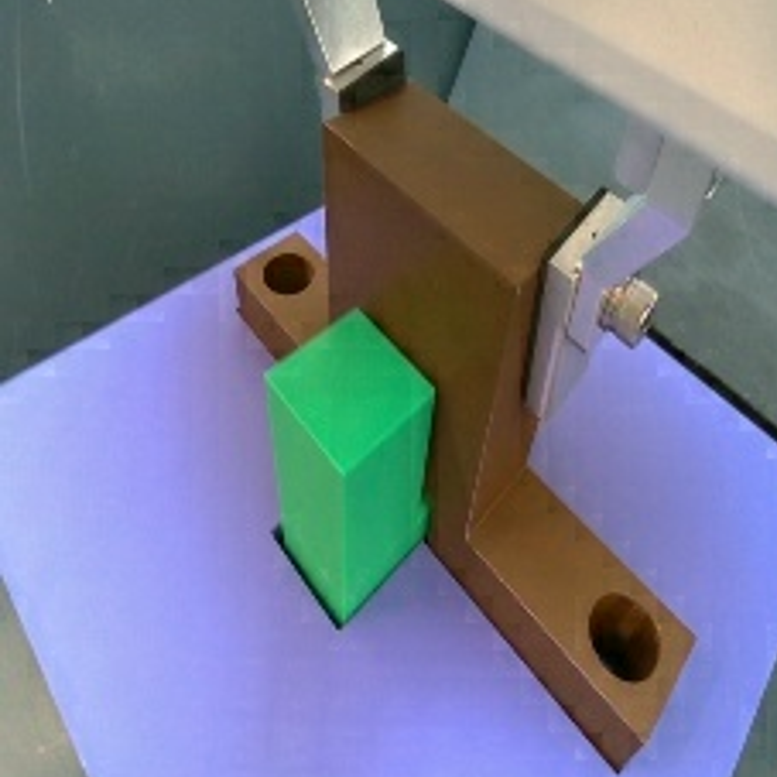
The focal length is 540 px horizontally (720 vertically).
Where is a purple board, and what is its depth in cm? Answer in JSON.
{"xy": [200, 686], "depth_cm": 14.1}
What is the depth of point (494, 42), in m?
0.382
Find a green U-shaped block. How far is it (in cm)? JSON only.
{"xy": [350, 419], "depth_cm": 12.6}
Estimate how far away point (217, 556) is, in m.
0.160
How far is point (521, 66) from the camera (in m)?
0.370
